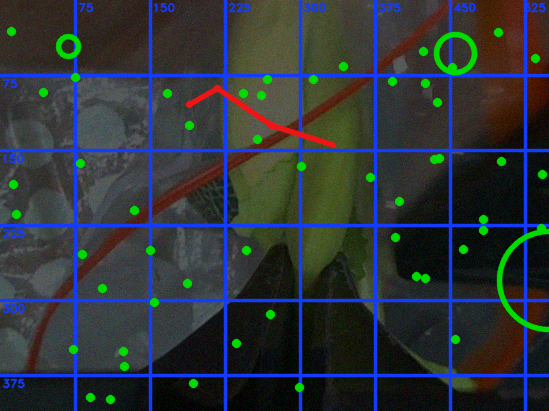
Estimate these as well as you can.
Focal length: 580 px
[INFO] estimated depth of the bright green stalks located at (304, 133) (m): 0.134
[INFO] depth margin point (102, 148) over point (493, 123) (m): 0.243
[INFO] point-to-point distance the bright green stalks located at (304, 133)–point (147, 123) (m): 0.238
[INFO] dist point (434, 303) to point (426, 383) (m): 0.334
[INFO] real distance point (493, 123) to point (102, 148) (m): 0.284
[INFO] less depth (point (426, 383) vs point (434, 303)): point (426, 383)
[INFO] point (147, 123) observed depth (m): 0.355
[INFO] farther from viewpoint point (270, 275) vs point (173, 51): point (173, 51)
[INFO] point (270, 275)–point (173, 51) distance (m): 0.257
